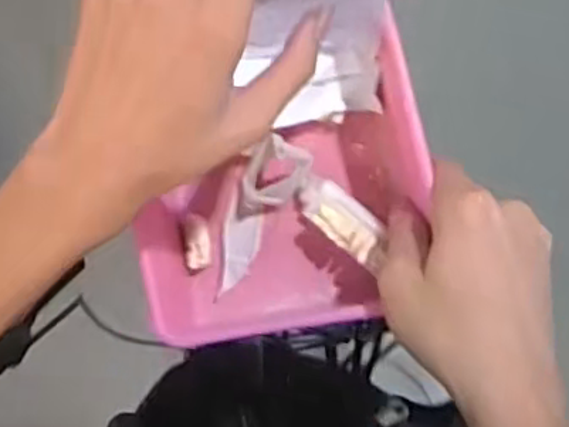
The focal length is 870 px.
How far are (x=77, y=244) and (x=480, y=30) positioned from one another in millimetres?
1948

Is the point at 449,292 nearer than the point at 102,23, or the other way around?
the point at 102,23

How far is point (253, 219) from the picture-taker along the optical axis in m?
0.526

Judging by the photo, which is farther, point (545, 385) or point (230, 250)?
point (230, 250)

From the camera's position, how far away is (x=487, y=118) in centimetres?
226.2

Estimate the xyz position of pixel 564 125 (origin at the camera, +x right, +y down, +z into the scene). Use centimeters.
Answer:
(66.7, -21.1, 216.0)

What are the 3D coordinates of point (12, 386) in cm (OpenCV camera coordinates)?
(-52.8, 33.6, 165.8)

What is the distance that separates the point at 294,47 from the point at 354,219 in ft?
0.428

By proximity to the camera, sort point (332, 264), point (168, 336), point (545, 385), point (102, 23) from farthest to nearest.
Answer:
point (332, 264) → point (168, 336) → point (545, 385) → point (102, 23)

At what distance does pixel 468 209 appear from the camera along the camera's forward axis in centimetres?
41.9

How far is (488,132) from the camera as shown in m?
2.276

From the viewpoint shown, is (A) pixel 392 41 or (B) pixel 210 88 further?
(A) pixel 392 41

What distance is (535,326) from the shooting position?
41.5 centimetres

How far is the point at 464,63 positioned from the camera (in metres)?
2.244

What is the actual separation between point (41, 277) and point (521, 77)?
1.934 metres

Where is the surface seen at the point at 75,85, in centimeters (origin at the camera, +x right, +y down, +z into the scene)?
(-9.2, -5.7, 38.1)

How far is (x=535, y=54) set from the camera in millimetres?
2142

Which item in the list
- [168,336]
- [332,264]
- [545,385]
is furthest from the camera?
[332,264]

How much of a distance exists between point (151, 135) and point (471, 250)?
157 mm

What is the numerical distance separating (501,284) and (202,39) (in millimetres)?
176

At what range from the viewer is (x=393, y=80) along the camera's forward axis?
0.480 metres

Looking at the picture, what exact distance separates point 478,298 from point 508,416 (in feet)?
0.177

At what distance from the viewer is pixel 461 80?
2269 millimetres
